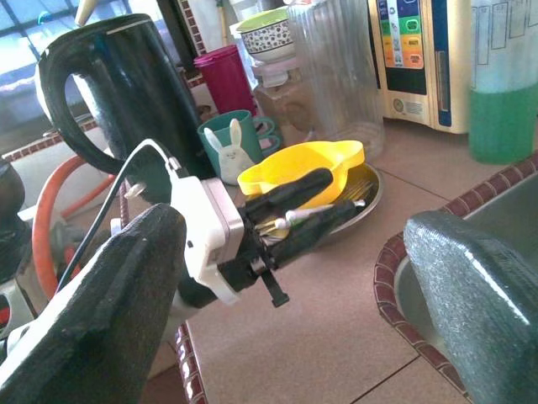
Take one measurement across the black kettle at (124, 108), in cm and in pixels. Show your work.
Actual size ~ 18.9 cm
Edge pixels: (58, 130), (187, 89)
Size in the image = sqrt((187 - 58)**2 + (130 - 89)**2) = 135 px
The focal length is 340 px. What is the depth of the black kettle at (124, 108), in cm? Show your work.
Distance = focal length * actual size / size in the image = 340 * 18.9 / 135 = 47.6 cm
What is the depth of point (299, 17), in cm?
39.2
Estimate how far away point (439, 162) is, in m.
0.407
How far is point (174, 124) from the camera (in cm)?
50.9
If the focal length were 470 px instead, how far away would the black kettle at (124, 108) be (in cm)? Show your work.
Distance = focal length * actual size / size in the image = 470 * 18.9 / 135 = 65.8 cm
